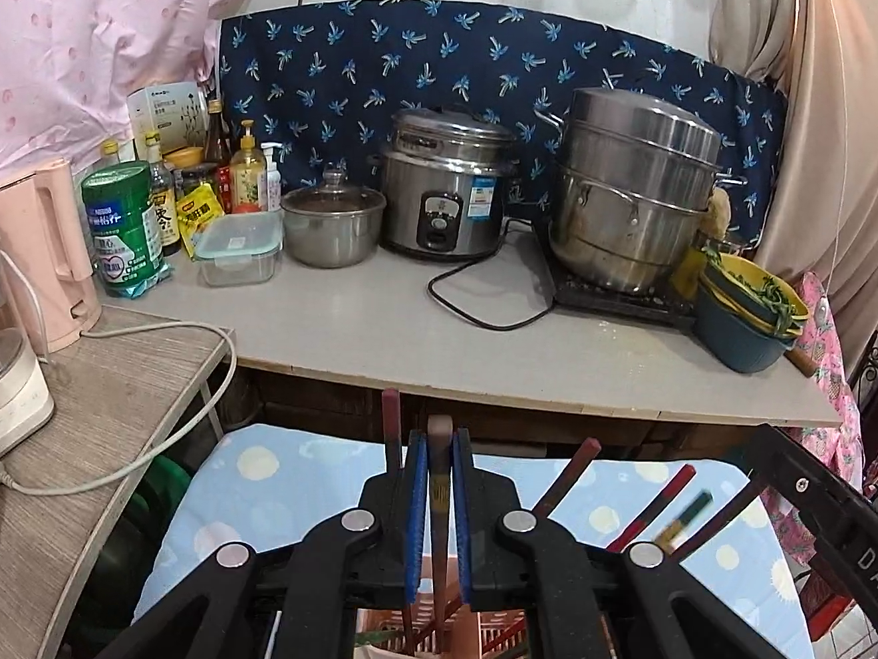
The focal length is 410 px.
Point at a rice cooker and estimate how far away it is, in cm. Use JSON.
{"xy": [446, 164], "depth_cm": 63.3}
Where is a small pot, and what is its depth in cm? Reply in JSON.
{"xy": [332, 225], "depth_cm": 63.9}
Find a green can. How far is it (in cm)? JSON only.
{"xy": [122, 216], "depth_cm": 46.4}
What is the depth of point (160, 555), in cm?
27.6
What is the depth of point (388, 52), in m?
0.752
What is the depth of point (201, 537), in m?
0.304
